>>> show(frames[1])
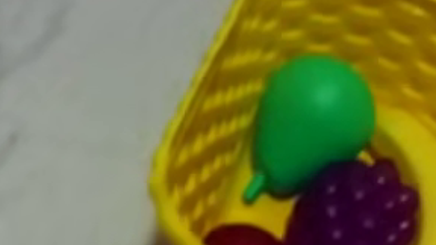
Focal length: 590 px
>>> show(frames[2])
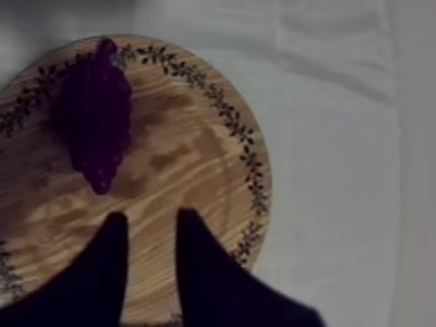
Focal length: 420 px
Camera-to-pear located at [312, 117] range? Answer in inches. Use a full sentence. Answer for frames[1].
The pear located at [312, 117] lies at roughly 11.4 inches from the camera.
